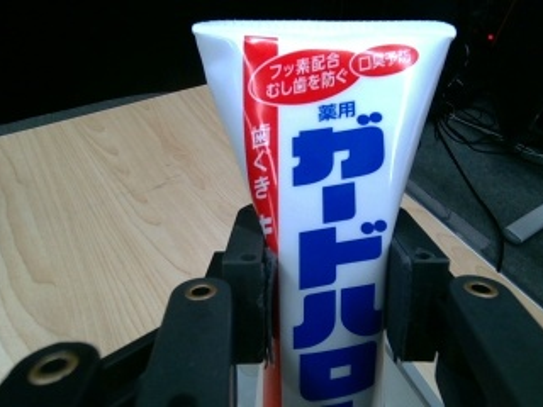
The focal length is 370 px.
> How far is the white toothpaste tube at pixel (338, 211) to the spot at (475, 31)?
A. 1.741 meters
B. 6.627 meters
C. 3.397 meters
A
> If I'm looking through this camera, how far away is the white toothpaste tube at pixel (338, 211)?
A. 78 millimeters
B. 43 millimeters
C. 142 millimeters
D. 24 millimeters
A
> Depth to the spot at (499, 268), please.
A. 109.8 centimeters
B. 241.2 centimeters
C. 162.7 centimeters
A
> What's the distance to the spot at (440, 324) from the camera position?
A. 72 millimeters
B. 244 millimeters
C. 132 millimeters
A
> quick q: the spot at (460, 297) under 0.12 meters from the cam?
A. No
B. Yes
B
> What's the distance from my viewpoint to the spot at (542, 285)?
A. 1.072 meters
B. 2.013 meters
A
